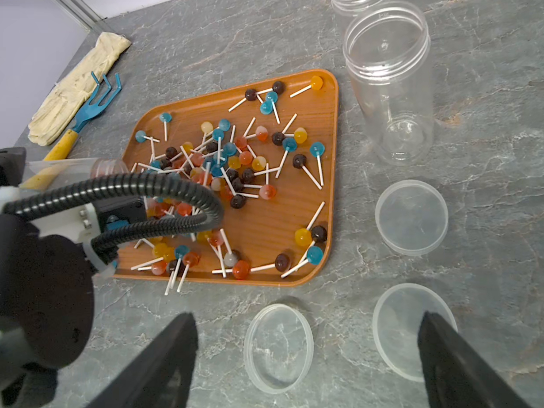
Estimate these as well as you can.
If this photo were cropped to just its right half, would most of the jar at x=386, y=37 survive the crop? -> Yes.
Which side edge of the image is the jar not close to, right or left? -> Left.
